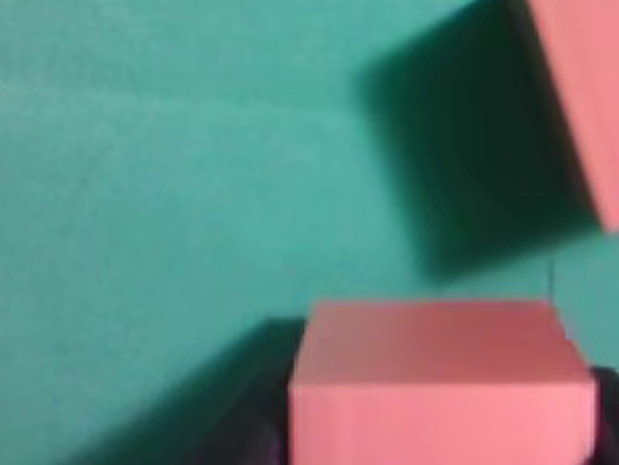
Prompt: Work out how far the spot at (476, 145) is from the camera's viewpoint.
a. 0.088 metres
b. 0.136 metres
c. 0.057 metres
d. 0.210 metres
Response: b. 0.136 metres

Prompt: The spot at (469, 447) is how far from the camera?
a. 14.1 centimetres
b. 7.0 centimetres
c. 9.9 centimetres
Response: c. 9.9 centimetres

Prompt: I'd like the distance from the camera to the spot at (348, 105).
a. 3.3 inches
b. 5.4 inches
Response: b. 5.4 inches

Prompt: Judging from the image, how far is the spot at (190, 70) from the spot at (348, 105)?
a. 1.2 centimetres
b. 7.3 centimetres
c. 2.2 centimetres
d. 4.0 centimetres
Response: c. 2.2 centimetres

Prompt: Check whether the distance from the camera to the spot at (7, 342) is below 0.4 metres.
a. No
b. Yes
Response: b. Yes

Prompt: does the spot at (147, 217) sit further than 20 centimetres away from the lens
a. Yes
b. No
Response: b. No

